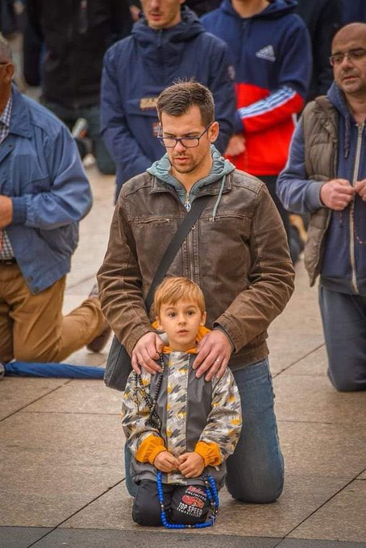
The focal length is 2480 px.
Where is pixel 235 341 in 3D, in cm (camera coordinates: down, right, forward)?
(27, 21, 983)

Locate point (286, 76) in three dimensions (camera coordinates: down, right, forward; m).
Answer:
(-1.33, 0.70, 16.75)

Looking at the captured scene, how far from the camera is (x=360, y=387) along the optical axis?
13422 millimetres

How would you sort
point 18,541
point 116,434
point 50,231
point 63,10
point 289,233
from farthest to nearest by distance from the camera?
point 63,10 → point 289,233 → point 50,231 → point 116,434 → point 18,541

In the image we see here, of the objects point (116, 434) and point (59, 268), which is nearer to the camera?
point (116, 434)

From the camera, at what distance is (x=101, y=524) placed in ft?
32.3

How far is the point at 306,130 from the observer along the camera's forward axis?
13312 millimetres

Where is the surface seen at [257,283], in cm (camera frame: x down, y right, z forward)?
(4, 31, 1020)

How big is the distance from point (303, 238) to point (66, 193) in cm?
620

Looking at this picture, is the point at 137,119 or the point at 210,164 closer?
the point at 210,164

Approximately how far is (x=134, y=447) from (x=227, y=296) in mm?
799

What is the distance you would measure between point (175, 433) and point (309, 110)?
395 cm

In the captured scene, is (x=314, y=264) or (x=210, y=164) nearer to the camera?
(x=210, y=164)

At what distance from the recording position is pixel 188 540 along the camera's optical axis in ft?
31.0

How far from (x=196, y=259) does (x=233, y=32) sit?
271 inches

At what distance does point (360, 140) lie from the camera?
42.5ft

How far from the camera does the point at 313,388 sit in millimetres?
13602

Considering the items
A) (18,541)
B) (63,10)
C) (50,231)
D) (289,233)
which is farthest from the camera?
(63,10)

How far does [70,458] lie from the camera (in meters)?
11.4

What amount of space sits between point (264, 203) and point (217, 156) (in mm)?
366

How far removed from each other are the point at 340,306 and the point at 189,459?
13.5 feet

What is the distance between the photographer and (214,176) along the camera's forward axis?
33.5 feet

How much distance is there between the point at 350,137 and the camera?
13016 millimetres
